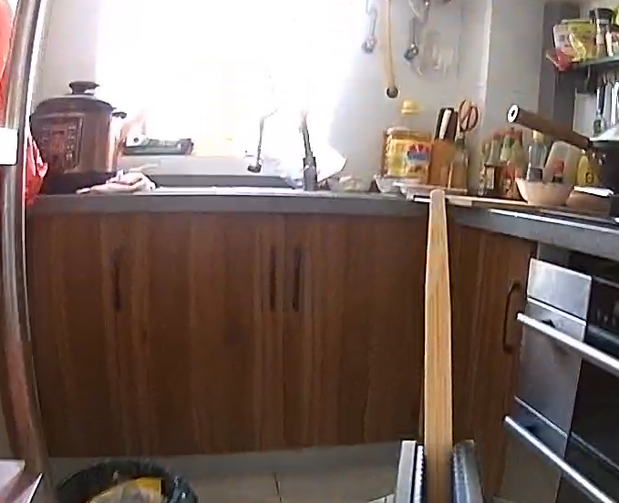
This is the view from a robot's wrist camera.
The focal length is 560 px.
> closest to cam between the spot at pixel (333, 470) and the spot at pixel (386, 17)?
spot at pixel (333, 470)
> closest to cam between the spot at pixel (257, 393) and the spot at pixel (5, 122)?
spot at pixel (5, 122)
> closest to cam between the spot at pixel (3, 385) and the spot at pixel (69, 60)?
spot at pixel (3, 385)
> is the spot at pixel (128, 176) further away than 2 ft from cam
yes
